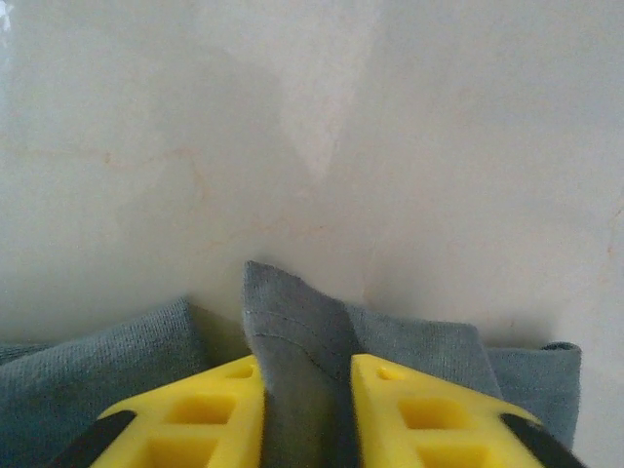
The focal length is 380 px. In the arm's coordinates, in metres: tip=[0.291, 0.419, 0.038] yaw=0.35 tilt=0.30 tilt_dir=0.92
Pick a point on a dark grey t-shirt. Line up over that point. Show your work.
Dark grey t-shirt: at (292, 312)
Where the gripper would land: (315, 371)
Gap right in the picture ≈ -0.004 m
Gap up in the picture ≈ 0.013 m
Picture right, in the arm's axes = (cos(yaw), sin(yaw)) = (cos(0.35), sin(0.35)) = (0.939, 0.343)
Picture up, in the arm's axes = (-sin(yaw), cos(yaw)) = (-0.343, 0.939)
Move = gap right × picture right + gap up × picture up = -0.004 × (0.939, 0.343) + 0.013 × (-0.343, 0.939) = (-0.008, 0.011) m
Goal = tip + move = (0.291, 0.419) + (-0.008, 0.011) = (0.283, 0.430) m
Length of the move = √((-0.008)² + 0.011²) = 0.014 m
Lined up before the move (within 0.02 m)? 0.014 < 0.02, so yes
